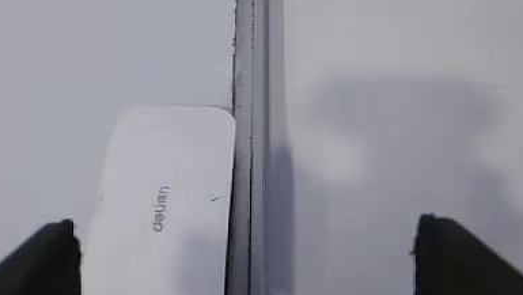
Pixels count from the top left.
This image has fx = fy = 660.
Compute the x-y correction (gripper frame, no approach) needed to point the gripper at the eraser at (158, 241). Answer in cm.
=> left by 3.4, then down by 9.1
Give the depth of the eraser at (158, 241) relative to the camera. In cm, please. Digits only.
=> 28.5
